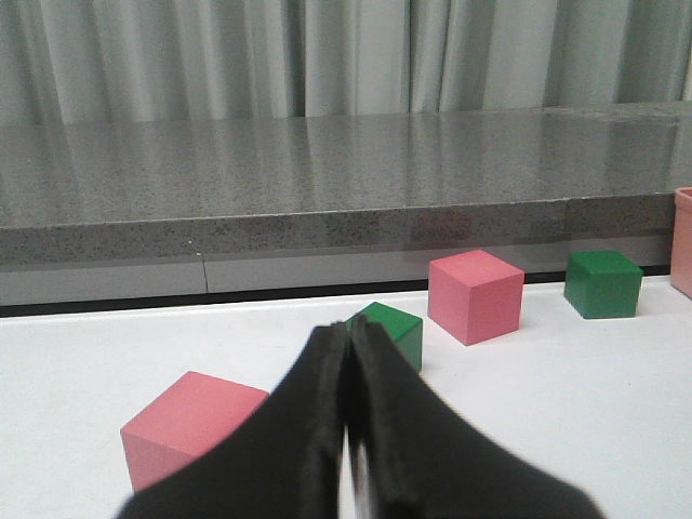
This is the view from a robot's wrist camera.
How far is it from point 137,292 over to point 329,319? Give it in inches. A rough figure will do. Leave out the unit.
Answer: 8
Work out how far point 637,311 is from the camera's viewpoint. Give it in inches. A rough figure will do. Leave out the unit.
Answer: 20
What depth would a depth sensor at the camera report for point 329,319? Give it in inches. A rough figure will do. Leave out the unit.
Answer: 20
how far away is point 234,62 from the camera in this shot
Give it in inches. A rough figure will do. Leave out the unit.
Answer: 42
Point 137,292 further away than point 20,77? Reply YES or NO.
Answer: NO
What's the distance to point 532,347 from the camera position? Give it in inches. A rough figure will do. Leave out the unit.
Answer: 18
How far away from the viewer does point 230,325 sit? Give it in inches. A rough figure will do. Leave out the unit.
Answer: 20
